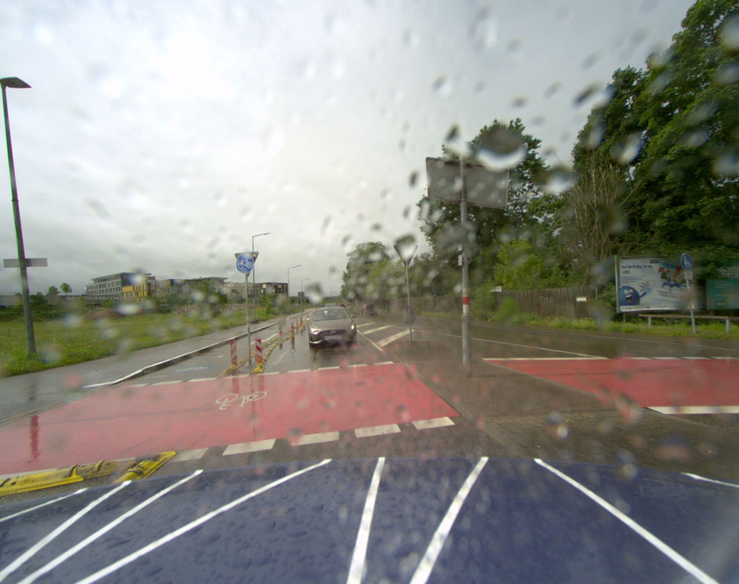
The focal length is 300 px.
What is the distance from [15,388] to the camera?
733 centimetres

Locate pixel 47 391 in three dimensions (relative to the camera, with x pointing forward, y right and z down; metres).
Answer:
(7.11, -7.24, 2.26)

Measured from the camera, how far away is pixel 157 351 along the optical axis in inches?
495

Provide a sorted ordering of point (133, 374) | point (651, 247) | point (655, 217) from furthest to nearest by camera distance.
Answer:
point (651, 247), point (655, 217), point (133, 374)

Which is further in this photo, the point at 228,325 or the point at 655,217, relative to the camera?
the point at 228,325

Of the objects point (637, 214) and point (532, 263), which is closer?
point (637, 214)

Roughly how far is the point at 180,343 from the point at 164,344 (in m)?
1.13

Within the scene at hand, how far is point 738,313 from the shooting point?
577 inches

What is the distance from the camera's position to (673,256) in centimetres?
1301

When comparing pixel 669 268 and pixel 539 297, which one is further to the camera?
pixel 539 297

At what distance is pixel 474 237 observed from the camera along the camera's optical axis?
121 ft

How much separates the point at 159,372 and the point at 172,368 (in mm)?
603

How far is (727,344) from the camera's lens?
894 cm

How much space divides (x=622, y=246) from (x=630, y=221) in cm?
194

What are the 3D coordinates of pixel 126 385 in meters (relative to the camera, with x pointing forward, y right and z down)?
(7.57, -5.87, 2.29)

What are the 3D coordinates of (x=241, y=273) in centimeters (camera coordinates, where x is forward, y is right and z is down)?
(909, -371, -53)

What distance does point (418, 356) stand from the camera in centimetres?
845

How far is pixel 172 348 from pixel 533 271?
20.7 metres

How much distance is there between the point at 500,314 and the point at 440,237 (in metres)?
15.7

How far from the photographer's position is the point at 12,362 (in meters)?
9.19

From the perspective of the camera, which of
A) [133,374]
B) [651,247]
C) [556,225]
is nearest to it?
[133,374]

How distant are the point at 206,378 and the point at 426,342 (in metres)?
7.79

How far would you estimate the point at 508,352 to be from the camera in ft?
30.2
